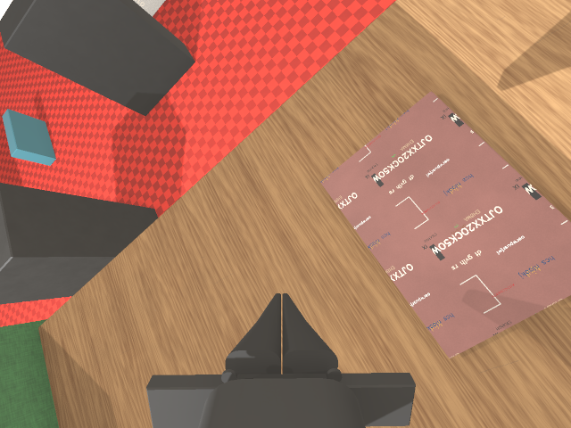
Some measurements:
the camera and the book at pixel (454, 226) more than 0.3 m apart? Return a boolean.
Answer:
False
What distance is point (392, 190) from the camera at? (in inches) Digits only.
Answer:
10.0
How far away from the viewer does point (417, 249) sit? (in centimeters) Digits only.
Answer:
24.0
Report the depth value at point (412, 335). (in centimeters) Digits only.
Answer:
24.4
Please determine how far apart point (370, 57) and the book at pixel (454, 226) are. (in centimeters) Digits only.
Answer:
17.7
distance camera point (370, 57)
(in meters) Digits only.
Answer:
0.289
